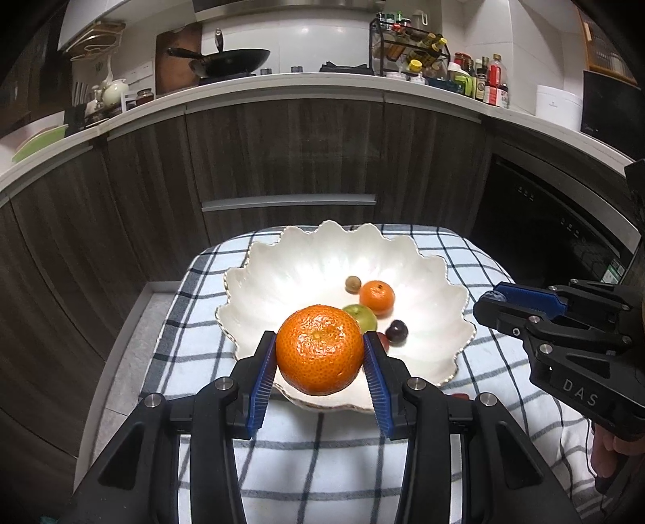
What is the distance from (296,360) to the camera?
0.098 m

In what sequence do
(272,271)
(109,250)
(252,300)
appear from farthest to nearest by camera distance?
(109,250)
(272,271)
(252,300)

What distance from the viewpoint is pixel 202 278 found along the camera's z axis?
14.26 inches

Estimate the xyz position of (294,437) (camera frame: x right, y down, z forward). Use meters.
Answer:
(-0.023, 0.152, 0.196)

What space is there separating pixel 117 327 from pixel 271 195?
0.766 m

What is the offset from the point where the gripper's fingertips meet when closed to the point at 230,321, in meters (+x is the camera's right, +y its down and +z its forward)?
(-0.089, 0.012, 0.104)

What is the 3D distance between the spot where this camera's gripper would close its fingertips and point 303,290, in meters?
0.213

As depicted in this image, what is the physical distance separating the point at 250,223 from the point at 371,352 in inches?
30.49

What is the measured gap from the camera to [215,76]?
63.8 cm

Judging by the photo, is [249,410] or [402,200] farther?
[402,200]

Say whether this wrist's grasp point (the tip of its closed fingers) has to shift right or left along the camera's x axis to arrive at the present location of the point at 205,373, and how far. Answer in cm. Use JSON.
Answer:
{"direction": "left", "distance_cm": 12.8}

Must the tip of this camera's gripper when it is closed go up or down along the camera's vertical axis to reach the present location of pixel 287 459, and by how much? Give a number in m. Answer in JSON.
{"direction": "down", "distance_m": 0.132}

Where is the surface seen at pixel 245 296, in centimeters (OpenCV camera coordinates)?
(-8.7, 2.6, 28.1)

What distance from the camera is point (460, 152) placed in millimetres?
653

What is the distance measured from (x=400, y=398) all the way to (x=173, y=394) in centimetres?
25.4

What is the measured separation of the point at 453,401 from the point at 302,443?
0.585ft

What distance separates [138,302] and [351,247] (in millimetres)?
978

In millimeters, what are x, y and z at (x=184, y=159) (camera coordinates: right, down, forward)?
(-422, -362, 630)

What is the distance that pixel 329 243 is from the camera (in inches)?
14.59

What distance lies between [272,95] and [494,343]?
744 mm

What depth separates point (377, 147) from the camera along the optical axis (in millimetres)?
658

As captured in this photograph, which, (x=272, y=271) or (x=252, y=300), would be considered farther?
(x=272, y=271)

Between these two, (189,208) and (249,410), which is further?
(189,208)

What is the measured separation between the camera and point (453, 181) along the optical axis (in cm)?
72.4

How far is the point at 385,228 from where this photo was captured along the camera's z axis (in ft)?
1.579

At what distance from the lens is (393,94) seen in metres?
0.546

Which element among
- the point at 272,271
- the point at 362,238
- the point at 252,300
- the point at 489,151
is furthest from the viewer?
the point at 489,151
